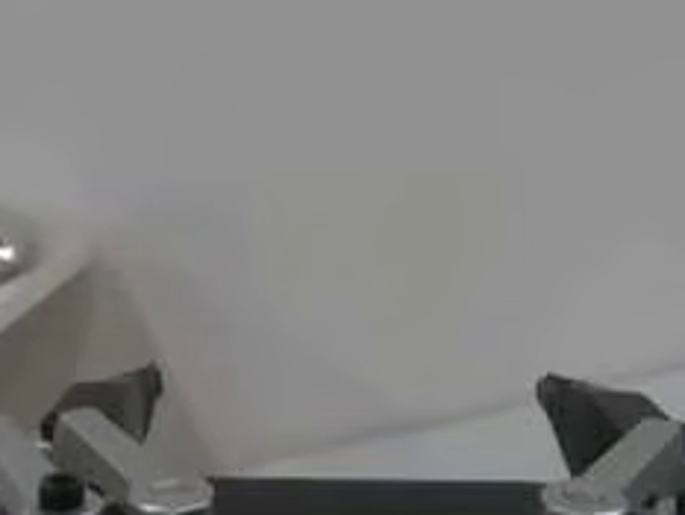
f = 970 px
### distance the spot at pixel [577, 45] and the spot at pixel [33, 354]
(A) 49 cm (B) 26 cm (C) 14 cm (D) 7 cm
A

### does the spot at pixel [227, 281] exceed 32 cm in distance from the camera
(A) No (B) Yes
B

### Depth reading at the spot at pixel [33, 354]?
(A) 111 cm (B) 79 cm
B

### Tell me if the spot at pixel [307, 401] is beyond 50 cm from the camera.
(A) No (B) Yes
B

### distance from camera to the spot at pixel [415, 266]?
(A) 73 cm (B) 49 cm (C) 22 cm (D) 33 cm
A

